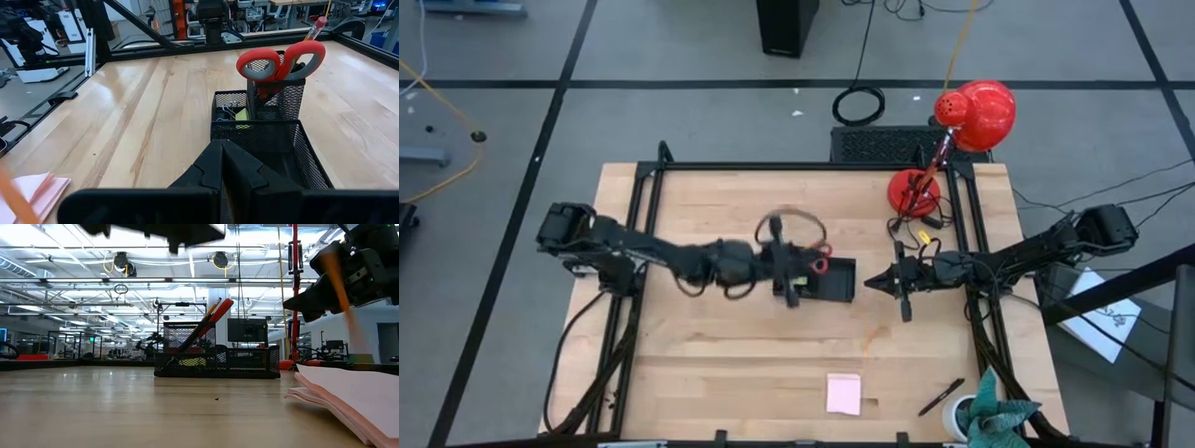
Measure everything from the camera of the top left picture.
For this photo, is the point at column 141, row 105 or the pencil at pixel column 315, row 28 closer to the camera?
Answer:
The pencil at pixel column 315, row 28.
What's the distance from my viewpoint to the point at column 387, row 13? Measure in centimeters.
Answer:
It's about 328.6 centimeters away.
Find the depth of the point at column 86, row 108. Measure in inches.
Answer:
It's about 16.3 inches away.
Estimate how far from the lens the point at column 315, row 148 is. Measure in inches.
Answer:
10.4 inches or so.
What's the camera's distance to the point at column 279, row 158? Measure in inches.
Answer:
Maybe 9.9 inches.
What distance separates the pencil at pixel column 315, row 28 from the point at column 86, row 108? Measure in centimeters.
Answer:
Around 41.9 centimeters.
